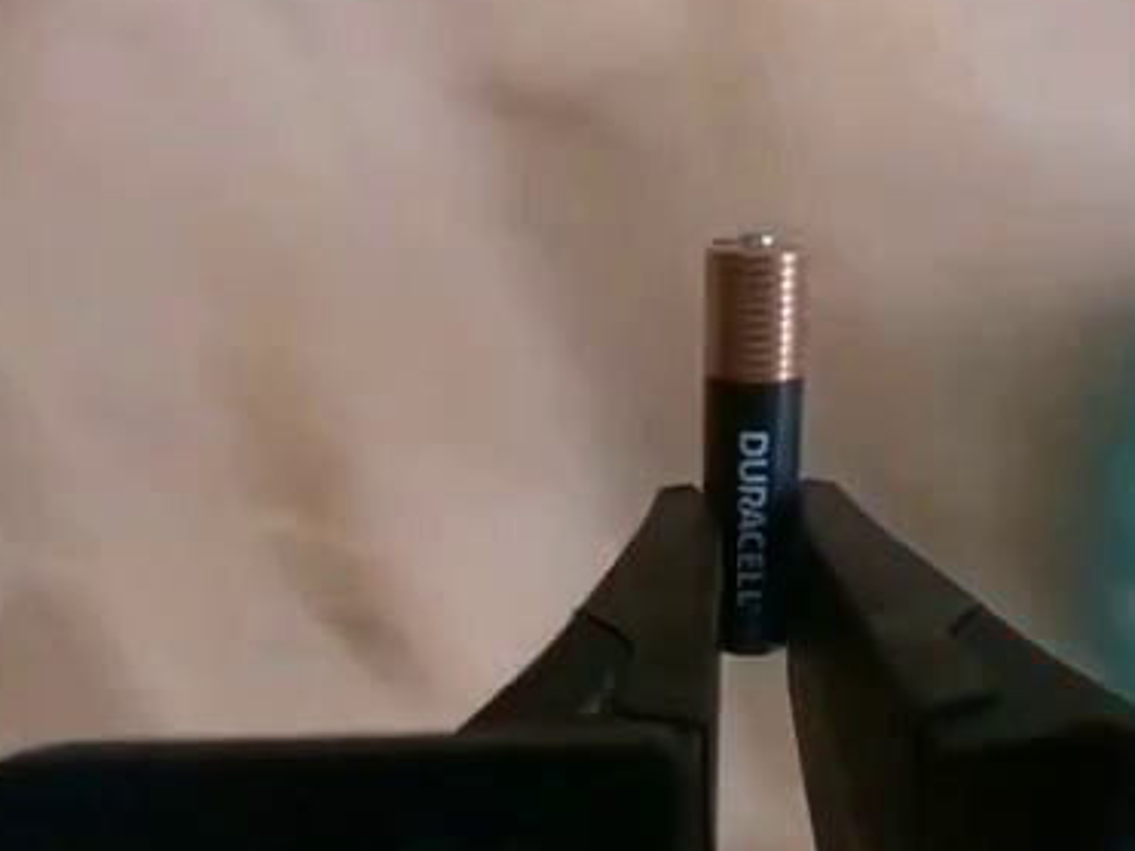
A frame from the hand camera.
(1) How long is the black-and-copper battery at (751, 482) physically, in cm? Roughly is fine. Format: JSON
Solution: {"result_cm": 4}
